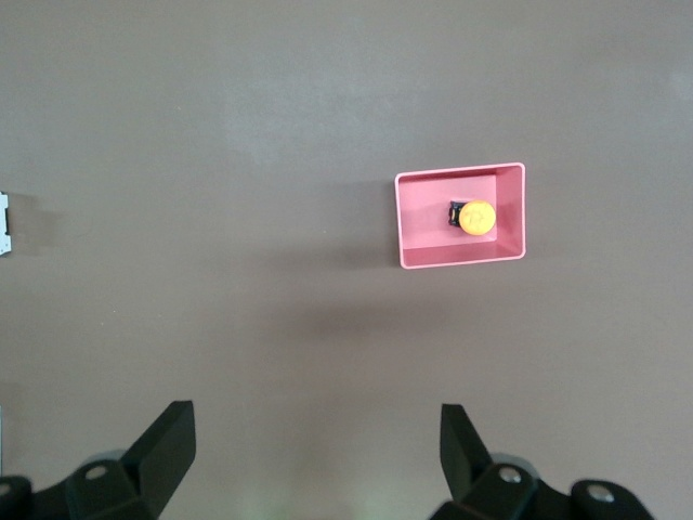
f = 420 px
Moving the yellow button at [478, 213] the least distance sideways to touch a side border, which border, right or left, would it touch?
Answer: right
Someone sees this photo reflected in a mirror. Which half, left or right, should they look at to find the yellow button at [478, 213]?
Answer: left
